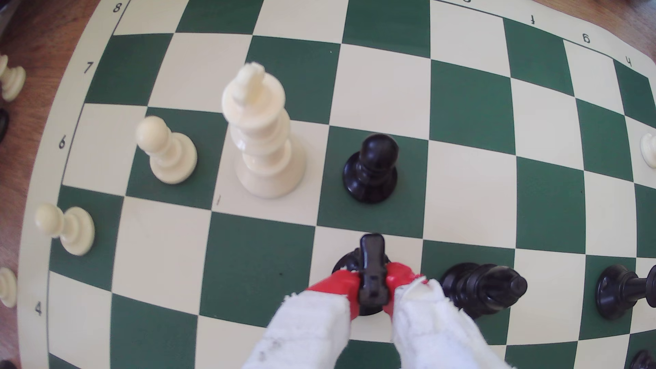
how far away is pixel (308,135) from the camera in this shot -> Somewhere near 0.150 m.
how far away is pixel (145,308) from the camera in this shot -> Somewhere near 0.130 m.
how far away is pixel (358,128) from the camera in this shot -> Somewhere near 0.152 m.
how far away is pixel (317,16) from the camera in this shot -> Somewhere near 0.165 m.
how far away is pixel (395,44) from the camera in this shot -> Somewhere near 0.164 m.
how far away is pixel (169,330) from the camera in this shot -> Somewhere near 0.129 m.
